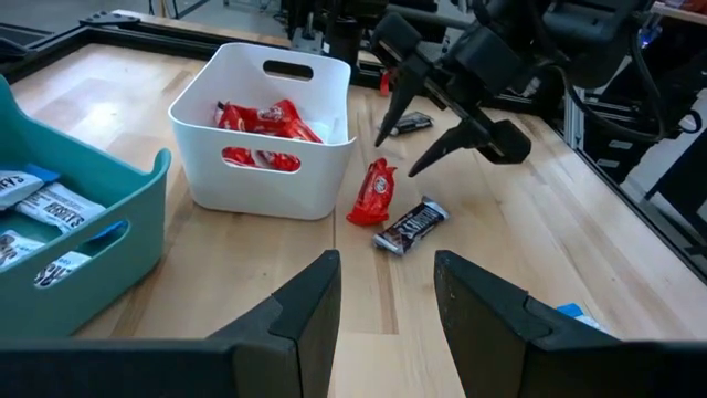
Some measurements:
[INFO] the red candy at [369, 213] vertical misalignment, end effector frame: Down by 0.061 m.
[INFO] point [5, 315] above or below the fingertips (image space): Below.
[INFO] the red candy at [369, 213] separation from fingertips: 0.204 m.
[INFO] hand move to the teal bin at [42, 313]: Left by 0.159 m, then down by 0.051 m, then forward by 0.042 m.
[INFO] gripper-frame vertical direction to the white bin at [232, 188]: Down.
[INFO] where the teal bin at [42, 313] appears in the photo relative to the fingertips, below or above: Below.
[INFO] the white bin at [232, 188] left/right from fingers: Left by 0.107 m.
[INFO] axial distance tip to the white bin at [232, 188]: 0.168 m.
